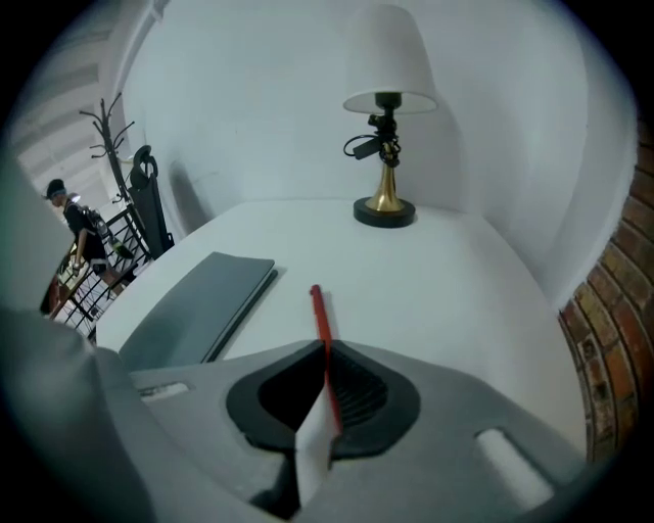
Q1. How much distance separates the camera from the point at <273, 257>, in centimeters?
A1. 23.9

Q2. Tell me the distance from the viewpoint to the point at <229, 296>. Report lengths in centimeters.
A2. 16.7

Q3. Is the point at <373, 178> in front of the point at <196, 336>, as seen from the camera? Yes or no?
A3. no

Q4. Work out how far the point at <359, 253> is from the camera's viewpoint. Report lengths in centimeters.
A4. 22.6

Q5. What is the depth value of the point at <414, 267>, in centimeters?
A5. 19.3

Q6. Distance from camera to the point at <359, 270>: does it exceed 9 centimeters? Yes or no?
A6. yes

